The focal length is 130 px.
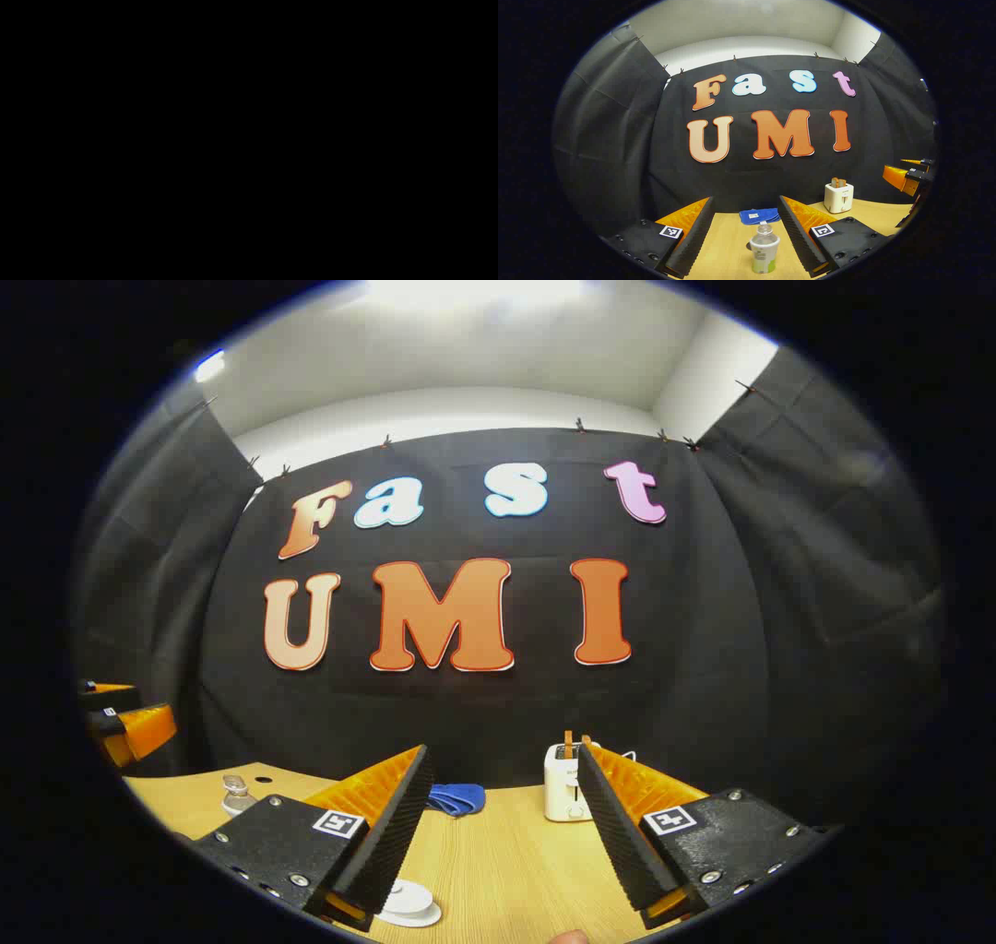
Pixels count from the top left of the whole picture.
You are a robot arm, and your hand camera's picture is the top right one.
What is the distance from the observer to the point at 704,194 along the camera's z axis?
66.3 centimetres

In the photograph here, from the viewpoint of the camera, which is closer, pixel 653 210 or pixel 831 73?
pixel 653 210

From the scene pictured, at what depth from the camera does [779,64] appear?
33.00 inches

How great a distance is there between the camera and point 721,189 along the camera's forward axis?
2.174ft

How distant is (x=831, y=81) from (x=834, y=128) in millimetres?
438

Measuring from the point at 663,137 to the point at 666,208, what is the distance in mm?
578

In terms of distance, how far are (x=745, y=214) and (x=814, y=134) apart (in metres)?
0.636

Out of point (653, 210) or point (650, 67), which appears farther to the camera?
point (650, 67)

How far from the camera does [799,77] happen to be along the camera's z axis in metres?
0.781

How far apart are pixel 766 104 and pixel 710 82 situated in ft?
1.600

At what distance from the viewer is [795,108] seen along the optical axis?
72.1cm

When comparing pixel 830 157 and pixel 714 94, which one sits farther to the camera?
pixel 714 94

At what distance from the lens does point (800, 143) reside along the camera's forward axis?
66.7 centimetres

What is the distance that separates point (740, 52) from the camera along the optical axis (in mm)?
1018

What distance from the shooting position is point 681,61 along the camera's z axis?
3.488ft

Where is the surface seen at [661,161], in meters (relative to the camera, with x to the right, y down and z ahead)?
(-0.564, 0.161, 0.714)

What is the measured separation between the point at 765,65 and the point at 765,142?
70.0 centimetres

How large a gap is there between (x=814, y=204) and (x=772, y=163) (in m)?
0.421

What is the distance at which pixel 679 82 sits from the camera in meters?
0.913

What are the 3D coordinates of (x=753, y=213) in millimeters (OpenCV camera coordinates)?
(36, 450, 587)

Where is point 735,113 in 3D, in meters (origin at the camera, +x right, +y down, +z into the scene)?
(-0.066, -0.184, 0.760)
